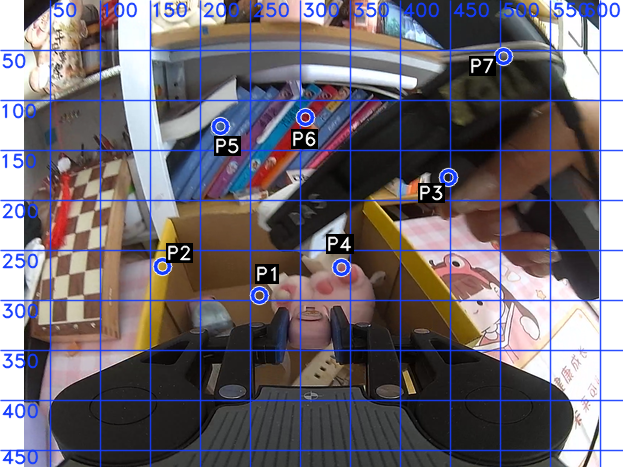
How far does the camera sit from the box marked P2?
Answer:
21.8cm.
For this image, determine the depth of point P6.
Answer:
41.4cm.
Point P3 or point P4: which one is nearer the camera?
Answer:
Point P3.
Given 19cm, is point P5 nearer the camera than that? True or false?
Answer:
False.
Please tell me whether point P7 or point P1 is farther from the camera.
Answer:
Point P1.
